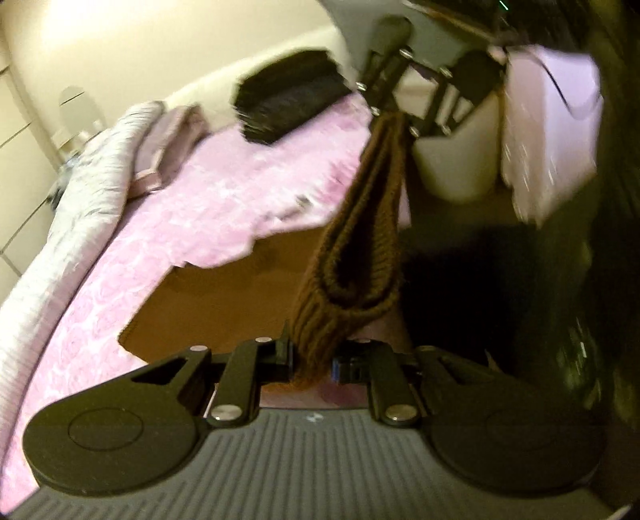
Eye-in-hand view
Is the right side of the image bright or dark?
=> dark
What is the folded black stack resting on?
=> the pink bed
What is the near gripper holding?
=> a brown knit item
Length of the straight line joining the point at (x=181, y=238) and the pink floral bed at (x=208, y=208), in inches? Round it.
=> Taking depth into account, the point at (x=181, y=238) and the pink floral bed at (x=208, y=208) are 4 in apart.
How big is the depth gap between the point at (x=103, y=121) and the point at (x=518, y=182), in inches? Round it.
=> With the point at (x=518, y=182) set to zero depth, the point at (x=103, y=121) sits at 22 in.
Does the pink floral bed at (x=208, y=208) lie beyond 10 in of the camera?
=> Yes.
